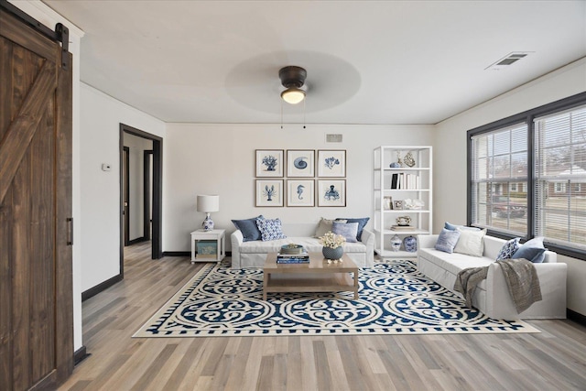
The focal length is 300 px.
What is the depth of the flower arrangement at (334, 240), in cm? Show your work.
Edge pixels: (319, 237), (345, 242)
Physical size ≈ 35.0 cm
Size in the image = sqrt((345 - 319)^2 + (242 - 237)^2) = 26 px
Distance = focal length * physical size / size in the image = 300 * 35.0 / 26 = 403.8 cm
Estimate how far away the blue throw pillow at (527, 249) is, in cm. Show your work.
Edge pixels: (512, 256), (544, 256)
Physical size ≈ 35.3 cm
Size in the image = 544 - 512 = 32 px
Distance = focal length * physical size / size in the image = 300 * 35.3 / 32 = 330.9 cm
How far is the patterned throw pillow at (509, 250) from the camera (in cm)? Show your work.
Edge pixels: (518, 237), (499, 260)
Physical size ≈ 35.3 cm
Size in the image = sqrt((518 - 499)^2 + (260 - 237)^2) = 30 px
Distance = focal length * physical size / size in the image = 300 * 35.3 / 30 = 353.0 cm
